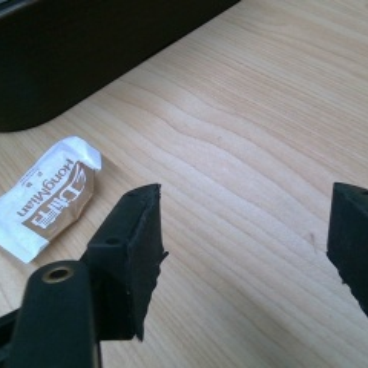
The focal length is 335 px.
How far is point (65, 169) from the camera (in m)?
0.175
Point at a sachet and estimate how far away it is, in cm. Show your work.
Pixel: (39, 198)
Edge pixels: (0, 245), (93, 147)
Size in the image = sqrt((93 - 0)**2 + (245 - 147)**2) = 135 px
Physical size ~ 6.5 cm
Distance = focal length * physical size / size in the image = 335 * 6.5 / 135 = 16.1 cm
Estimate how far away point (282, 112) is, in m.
0.200
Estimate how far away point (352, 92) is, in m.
0.207
